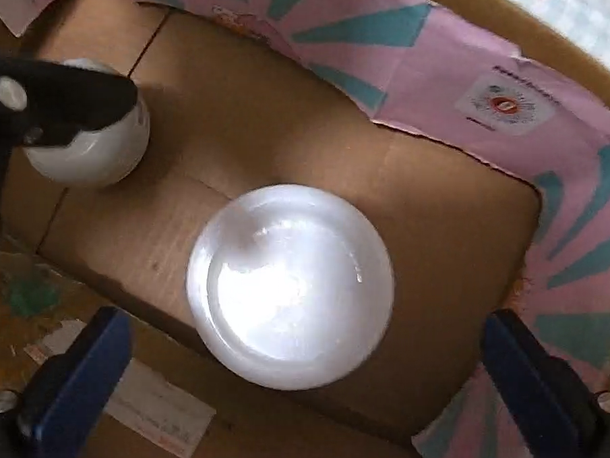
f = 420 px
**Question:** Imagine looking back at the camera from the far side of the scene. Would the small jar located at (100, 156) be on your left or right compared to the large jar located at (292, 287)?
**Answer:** Right.

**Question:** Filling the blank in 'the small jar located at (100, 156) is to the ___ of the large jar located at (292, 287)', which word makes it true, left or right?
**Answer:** Left.

